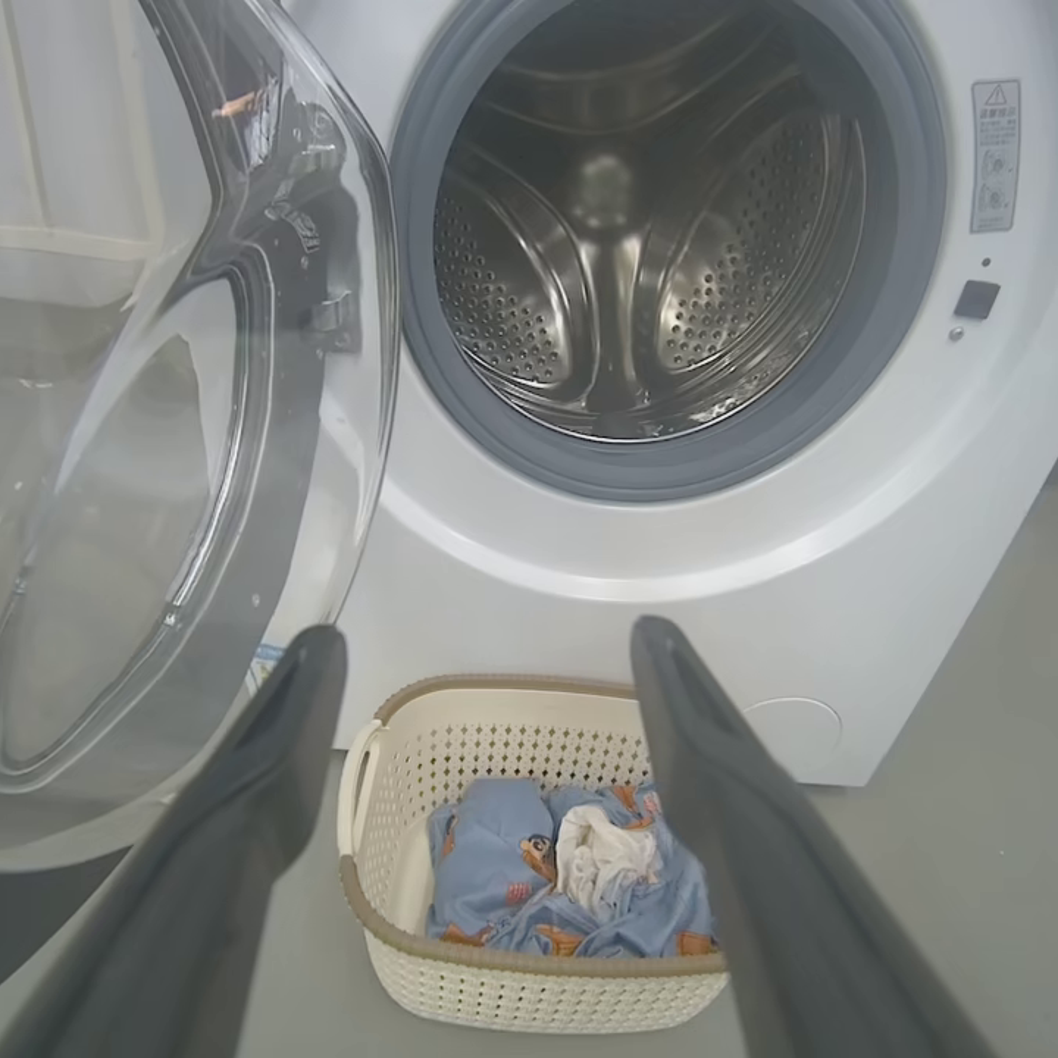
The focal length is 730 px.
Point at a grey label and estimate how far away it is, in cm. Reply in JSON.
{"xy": [995, 93], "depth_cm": 37.7}
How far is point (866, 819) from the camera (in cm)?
64.8
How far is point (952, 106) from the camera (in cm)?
38.2
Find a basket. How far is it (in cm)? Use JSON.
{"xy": [550, 732], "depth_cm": 58.8}
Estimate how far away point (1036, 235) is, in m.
0.41
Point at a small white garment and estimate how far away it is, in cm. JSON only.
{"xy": [603, 854], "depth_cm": 49.4}
